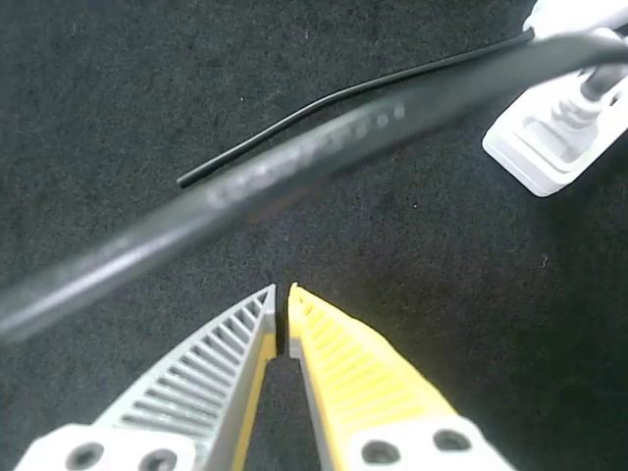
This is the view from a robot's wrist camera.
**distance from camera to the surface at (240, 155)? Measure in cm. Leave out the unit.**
16.5

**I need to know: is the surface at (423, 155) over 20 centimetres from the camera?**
No.

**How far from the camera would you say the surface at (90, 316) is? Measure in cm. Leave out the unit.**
16.4

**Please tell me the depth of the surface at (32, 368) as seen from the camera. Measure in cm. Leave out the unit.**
16.4

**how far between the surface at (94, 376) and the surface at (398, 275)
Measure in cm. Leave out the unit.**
11.4

